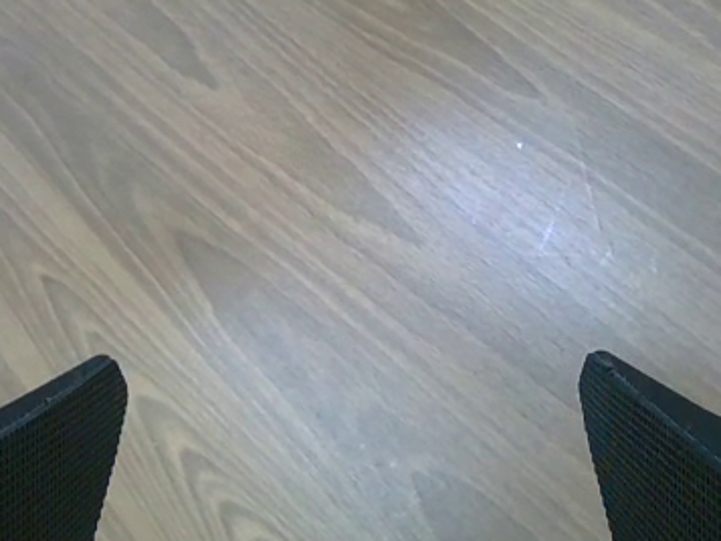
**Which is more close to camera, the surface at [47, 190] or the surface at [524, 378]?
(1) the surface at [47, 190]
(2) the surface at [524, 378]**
(2) the surface at [524, 378]

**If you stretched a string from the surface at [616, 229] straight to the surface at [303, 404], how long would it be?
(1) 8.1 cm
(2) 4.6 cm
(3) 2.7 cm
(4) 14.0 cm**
(4) 14.0 cm

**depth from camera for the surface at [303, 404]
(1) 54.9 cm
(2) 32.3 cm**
(2) 32.3 cm

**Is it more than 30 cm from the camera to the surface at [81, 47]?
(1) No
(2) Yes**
(2) Yes

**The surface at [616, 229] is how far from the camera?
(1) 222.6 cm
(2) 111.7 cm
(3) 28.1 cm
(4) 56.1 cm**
(3) 28.1 cm

